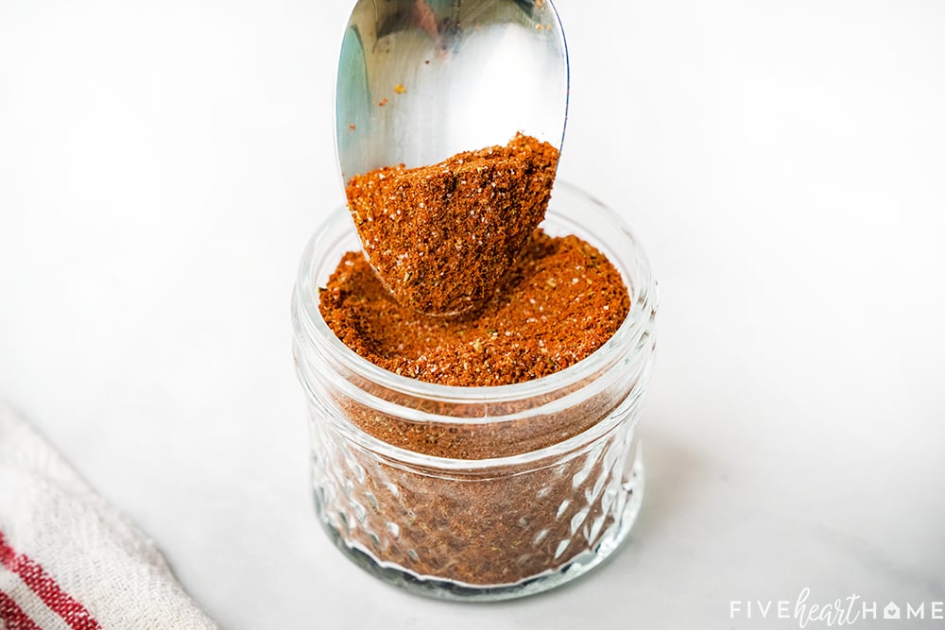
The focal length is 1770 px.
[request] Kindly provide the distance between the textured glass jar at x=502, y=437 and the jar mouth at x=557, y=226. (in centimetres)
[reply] About 6.2 cm
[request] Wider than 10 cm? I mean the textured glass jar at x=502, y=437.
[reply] No
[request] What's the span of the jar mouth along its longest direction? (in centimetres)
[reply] About 7.2 cm
